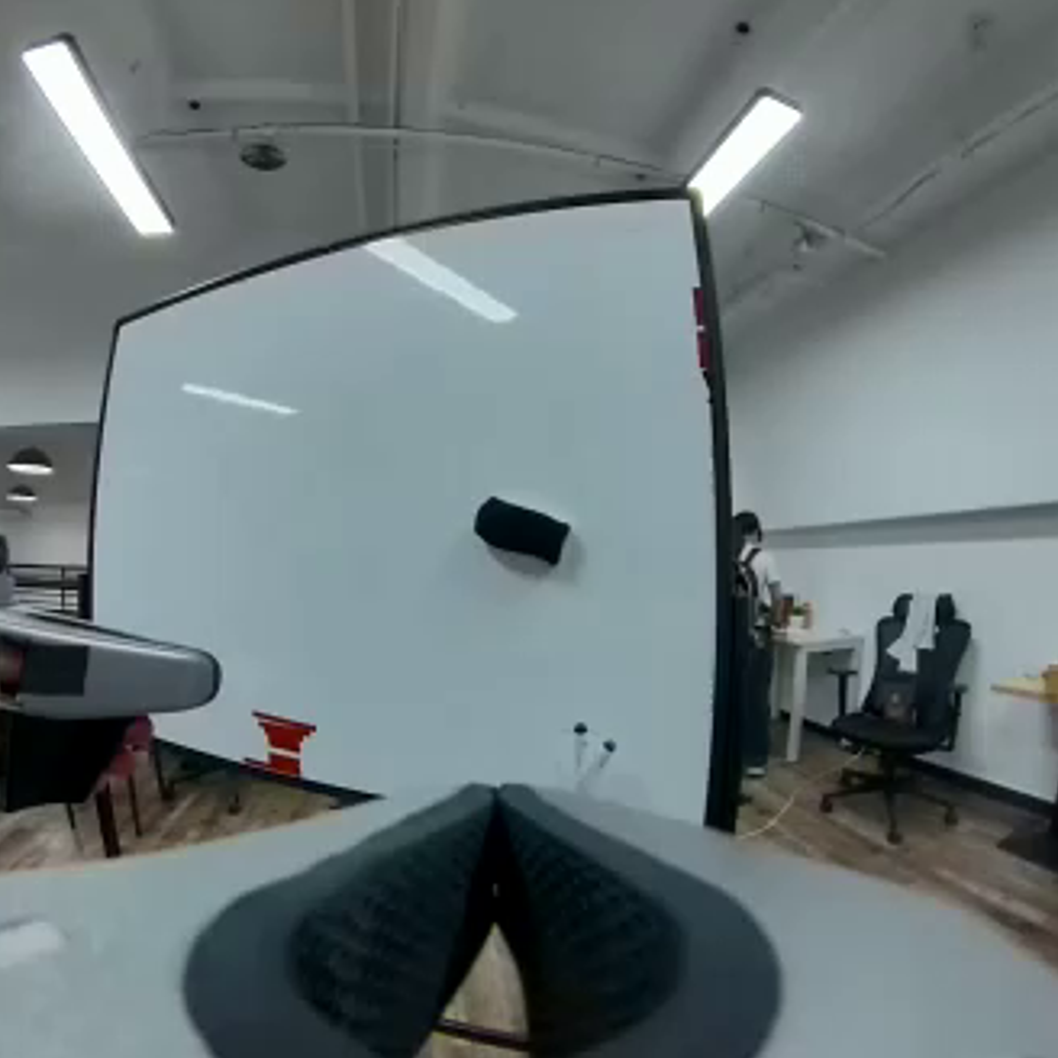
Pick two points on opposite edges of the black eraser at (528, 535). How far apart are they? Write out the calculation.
Real span ≈ 11.9 cm
Endpoints: (474, 517), (563, 547)
Apparent span = √((563 − 474)² + (547 − 517)²) = 94 px
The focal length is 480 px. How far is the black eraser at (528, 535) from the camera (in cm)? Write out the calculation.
Depth = focal length × real span / apparent span = 480 × 11.9 / 94 = 60.8 cm
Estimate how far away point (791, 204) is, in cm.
230.0
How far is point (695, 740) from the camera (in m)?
0.571
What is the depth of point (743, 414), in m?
4.023
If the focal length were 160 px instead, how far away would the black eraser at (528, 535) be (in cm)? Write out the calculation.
Depth = focal length × real span / apparent span = 160 × 11.9 / 94 = 20.3 cm
